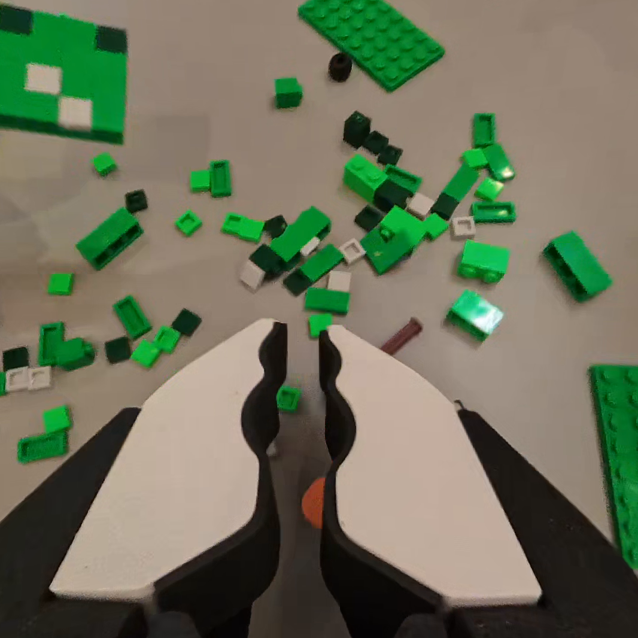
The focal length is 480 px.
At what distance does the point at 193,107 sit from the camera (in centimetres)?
22.1

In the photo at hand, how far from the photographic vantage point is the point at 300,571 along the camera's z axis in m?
0.144

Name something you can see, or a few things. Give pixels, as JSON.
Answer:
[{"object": "small bright green tile", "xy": [319, 323]}, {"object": "orange brick separator", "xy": [313, 503]}]

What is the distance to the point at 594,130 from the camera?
0.697 ft

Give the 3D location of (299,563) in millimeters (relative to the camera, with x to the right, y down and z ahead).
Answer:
(-6, 79, 145)

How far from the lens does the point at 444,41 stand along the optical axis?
0.767 feet

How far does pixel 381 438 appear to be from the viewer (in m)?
0.087

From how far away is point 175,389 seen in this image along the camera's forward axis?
0.321 feet

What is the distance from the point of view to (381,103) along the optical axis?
0.722ft

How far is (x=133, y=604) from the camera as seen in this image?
0.189ft

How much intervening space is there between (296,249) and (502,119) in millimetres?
108

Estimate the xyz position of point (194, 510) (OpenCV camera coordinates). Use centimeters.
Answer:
(-1.9, 3.0, 7.1)

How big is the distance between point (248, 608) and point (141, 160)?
0.586ft
